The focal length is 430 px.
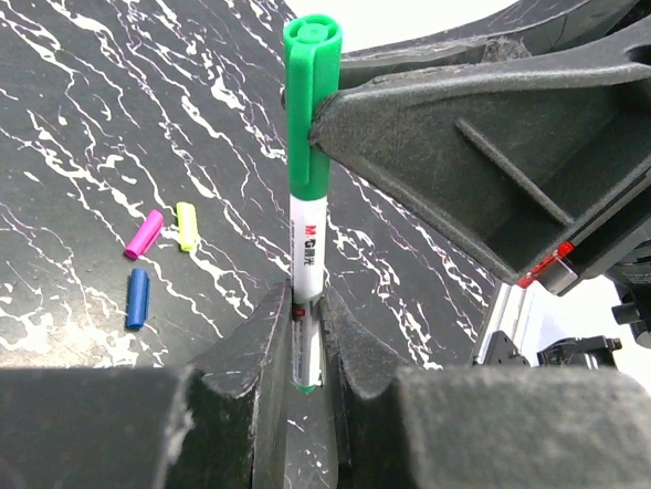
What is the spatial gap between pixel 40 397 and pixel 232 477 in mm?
36

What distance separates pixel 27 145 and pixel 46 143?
0.044ft

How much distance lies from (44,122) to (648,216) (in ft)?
1.242

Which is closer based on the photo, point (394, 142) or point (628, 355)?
point (394, 142)

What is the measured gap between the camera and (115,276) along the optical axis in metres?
0.308

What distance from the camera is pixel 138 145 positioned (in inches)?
14.49

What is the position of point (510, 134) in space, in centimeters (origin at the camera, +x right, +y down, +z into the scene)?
(4.7, -2.8, 11.2)

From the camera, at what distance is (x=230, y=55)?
495mm

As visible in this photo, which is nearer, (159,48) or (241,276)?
(241,276)

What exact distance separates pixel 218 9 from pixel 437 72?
51.2 centimetres

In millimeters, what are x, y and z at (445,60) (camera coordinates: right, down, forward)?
(31, -47, 111)

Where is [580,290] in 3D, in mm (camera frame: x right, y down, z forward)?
(408, 73, 703)

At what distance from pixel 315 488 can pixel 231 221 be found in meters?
0.230

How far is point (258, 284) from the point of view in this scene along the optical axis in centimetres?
38.2

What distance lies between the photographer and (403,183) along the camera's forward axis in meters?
0.110

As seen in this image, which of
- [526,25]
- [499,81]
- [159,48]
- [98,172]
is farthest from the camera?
[159,48]

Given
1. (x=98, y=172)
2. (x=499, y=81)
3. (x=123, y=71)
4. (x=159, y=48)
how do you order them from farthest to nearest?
(x=159, y=48), (x=123, y=71), (x=98, y=172), (x=499, y=81)

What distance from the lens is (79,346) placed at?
0.901 feet

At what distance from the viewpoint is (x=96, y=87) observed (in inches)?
14.45

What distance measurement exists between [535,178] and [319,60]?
7.8 cm

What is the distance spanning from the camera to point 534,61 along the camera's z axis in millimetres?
103

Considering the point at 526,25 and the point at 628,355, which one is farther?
the point at 628,355

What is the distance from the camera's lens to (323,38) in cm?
8.1
